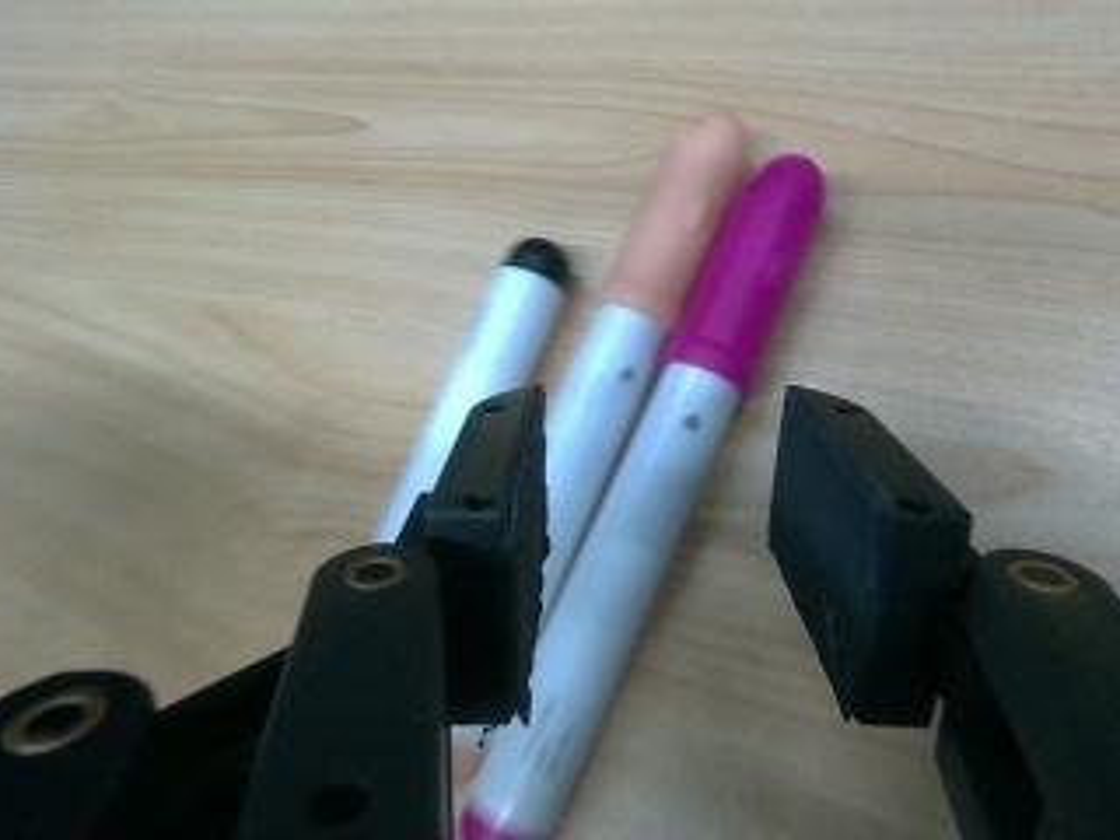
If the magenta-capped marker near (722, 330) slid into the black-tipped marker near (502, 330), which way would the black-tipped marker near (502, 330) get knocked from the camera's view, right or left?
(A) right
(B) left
B
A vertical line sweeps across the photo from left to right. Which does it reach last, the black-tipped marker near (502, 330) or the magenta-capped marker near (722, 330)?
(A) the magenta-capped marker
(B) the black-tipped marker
A
